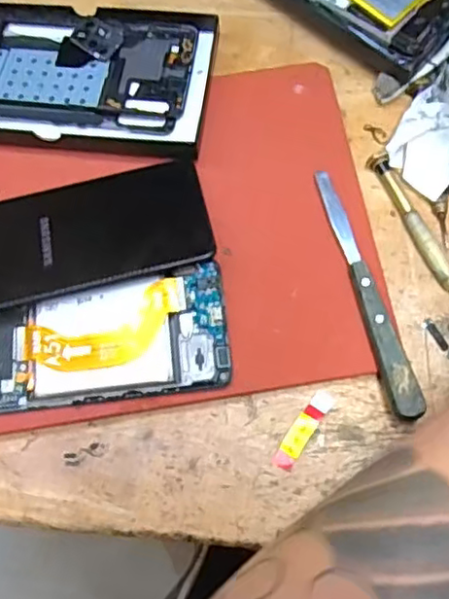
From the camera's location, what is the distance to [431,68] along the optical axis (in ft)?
1.278

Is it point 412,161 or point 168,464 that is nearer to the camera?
point 168,464

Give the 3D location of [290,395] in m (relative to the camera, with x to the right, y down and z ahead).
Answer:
(0.034, 0.050, 0.342)

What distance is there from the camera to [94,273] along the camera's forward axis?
1.144 ft

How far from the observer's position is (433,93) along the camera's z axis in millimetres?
384

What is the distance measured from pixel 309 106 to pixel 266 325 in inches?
5.50

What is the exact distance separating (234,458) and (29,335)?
0.125 meters

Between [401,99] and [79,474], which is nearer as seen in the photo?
[79,474]

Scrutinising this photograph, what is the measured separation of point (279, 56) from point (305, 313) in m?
0.178

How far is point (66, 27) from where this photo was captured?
1.351 feet

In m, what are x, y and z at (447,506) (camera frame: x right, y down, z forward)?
(0.082, 0.075, 0.243)

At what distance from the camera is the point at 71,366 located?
33.8 centimetres

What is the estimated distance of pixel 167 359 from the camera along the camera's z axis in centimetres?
33.7

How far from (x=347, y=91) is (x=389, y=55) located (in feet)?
0.111

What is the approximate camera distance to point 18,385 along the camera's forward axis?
0.339 meters

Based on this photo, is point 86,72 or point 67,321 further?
point 86,72

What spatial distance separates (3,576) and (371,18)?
1.039m

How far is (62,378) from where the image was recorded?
0.338 meters

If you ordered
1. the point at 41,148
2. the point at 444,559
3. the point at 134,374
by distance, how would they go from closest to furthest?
1. the point at 444,559
2. the point at 134,374
3. the point at 41,148

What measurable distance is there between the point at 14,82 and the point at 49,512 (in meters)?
0.257

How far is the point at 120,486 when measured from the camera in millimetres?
332

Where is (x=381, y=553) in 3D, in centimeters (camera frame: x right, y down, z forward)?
(5.6, 9.1, 23.8)

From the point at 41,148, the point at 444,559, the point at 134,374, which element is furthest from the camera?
the point at 41,148
